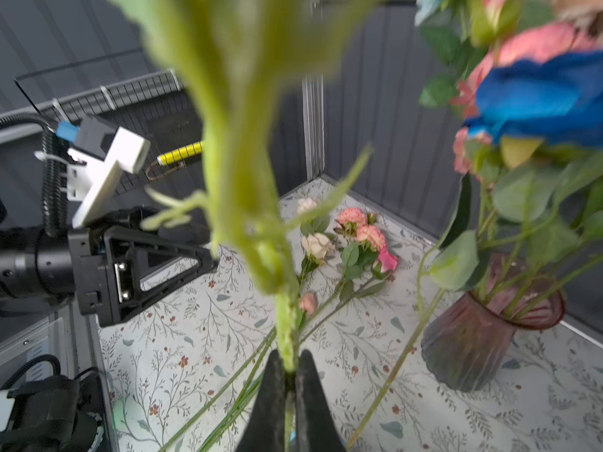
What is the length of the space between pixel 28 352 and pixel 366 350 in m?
0.702

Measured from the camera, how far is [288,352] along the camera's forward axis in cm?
8.3

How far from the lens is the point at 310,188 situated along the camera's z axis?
819 millimetres

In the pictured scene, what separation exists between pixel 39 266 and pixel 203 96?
21.8 centimetres

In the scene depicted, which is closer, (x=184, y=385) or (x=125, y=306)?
(x=125, y=306)

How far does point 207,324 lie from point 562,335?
0.669 meters

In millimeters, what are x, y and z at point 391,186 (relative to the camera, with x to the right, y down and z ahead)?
(240, -100, 689)

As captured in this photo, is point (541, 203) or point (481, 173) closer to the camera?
point (541, 203)

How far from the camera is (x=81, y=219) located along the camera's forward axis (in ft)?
0.617

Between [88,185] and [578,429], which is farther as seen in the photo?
[578,429]

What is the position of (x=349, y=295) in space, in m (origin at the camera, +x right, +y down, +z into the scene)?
(0.103, 0.140, 0.555)

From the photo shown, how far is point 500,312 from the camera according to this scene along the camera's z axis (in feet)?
0.994

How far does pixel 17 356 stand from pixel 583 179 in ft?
2.891

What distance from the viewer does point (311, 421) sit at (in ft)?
0.207

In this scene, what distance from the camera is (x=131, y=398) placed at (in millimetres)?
450

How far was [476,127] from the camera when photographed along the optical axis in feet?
0.506

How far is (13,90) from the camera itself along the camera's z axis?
0.390 meters
